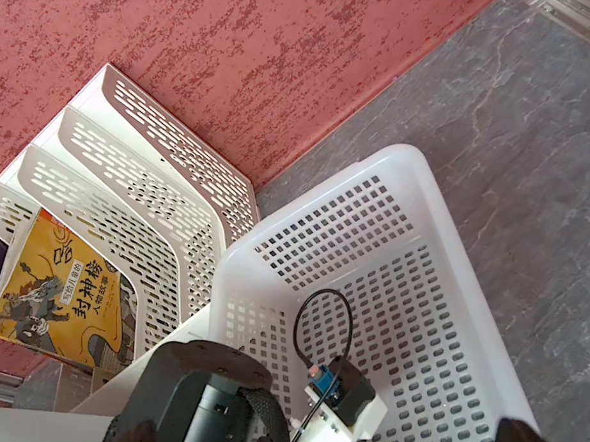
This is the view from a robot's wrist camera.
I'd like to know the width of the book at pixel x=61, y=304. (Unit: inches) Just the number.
6.5
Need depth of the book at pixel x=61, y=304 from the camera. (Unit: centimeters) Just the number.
52.5
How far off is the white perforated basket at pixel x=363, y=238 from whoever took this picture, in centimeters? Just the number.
48.1
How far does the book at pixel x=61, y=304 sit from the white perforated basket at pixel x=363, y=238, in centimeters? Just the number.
37.6
